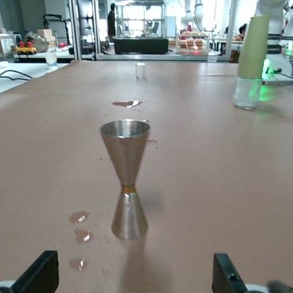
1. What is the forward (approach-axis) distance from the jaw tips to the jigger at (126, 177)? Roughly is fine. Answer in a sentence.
The along-axis distance from the fingertips to the jigger at (126, 177) works out to 10 centimeters.
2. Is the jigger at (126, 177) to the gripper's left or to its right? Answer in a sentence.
Relative to the gripper, the jigger at (126, 177) is on the left.
